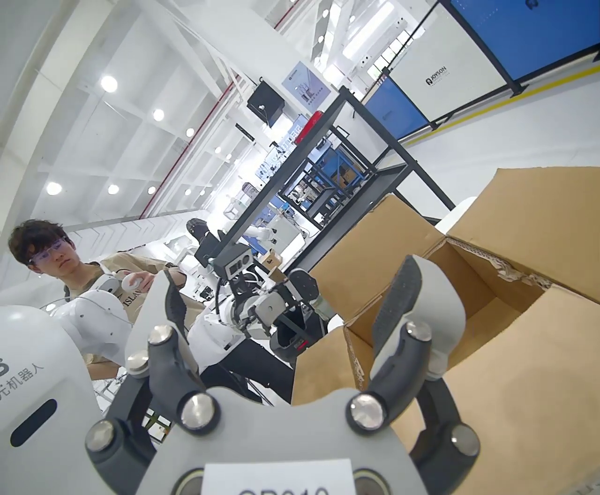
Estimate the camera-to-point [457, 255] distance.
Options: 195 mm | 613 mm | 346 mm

346 mm

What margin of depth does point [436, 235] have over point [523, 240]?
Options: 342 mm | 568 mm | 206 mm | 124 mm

124 mm

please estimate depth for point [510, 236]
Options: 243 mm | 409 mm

243 mm

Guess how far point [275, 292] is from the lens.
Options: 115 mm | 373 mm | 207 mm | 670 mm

373 mm

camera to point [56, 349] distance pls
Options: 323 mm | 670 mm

323 mm

